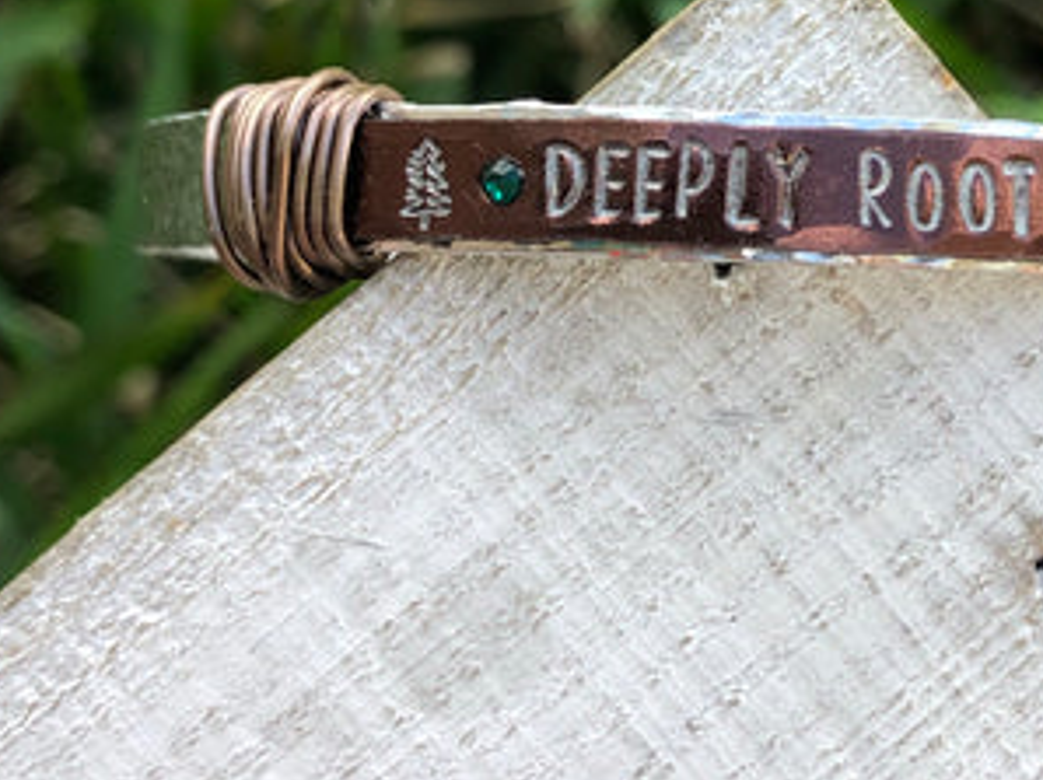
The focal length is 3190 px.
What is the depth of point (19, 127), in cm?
24.3
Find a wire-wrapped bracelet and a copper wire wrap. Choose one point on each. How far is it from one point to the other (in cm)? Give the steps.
Wire-wrapped bracelet: at (757, 187), depth ~ 15.4 cm
Copper wire wrap: at (288, 180), depth ~ 16.3 cm
Gap in the image plane ~ 2.4 cm
Depth gap = 16.3 - 15.4 = 0.9 cm
Total distance = sqrt(gap in the image plane**2 + depth gap**2) = sqrt(2.4**2 + 0.9**2) = 2.6 cm
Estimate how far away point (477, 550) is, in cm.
15.7
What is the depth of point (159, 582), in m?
0.156
